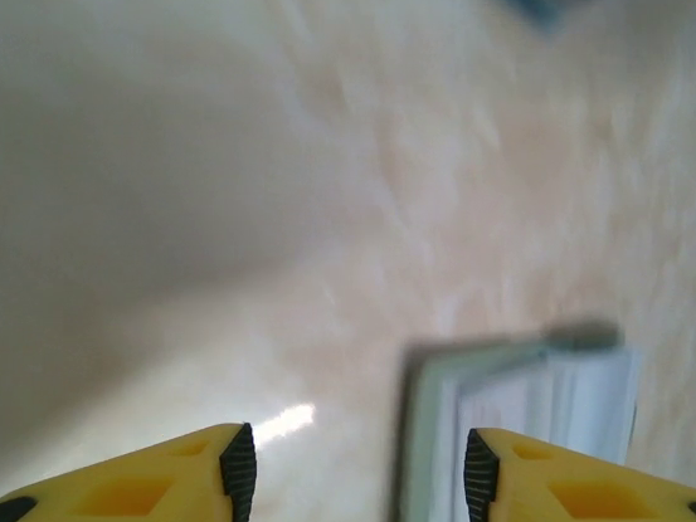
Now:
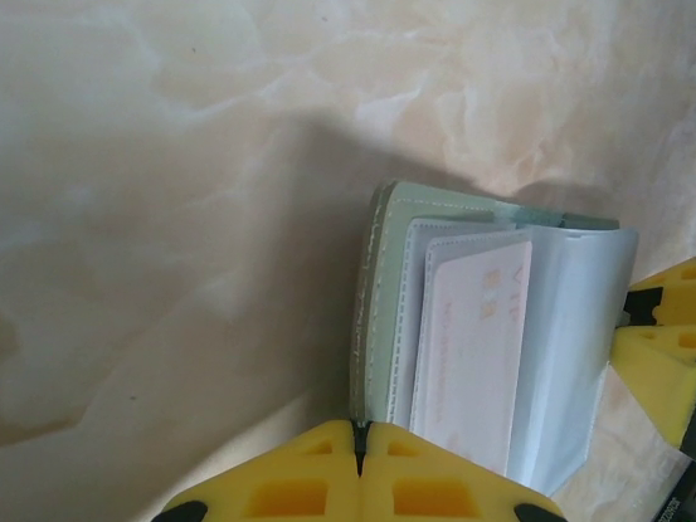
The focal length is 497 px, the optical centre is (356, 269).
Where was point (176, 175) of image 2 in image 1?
[341, 361]
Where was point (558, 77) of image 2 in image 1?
[567, 251]
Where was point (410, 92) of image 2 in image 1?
[468, 287]
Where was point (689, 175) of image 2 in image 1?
[683, 294]
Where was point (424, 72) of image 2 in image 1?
[477, 272]
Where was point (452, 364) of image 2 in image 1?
hidden
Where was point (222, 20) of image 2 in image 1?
[369, 274]
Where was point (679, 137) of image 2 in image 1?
[671, 268]
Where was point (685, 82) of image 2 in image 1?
[674, 226]
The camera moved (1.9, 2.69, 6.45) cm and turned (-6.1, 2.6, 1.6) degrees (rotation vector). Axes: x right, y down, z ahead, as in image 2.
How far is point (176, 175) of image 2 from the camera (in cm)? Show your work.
Same point in image 1: (341, 361)
Lens distortion: small
Without the rotation = (341, 361) rotated by (6.1, -2.6, -1.6) degrees = (321, 308)
Parallax in x = 321 - 176 = 145 px
Pixels from centre = 321 - 356 = -35 px
Depth = (focal length × move right - pixels from centre × move ahead) / parallax = (497 × 1.9 - (-35) × 6.45) / 145 = (944.3 - (-225.75)) / 145 = 1170.05 / 145 = 8.1 cm
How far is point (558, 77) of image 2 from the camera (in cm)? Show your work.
Same point in image 1: (567, 251)
Lens distortion: small
Without the rotation = (567, 251) rotated by (6.1, -2.6, -1.6) degrees = (542, 193)
Parallax in y = 193 - 77 = 116 px
Pixels from centre = 193 - 269 = -76 px
Depth = (focal length × move down - pixels from centre × move ahead) / parallax = (497 × 2.69 - (-76) × 6.45) / 116 = (1336.93 - (-490.2)) / 116 = 1827.13 / 116 = 15.8 cm
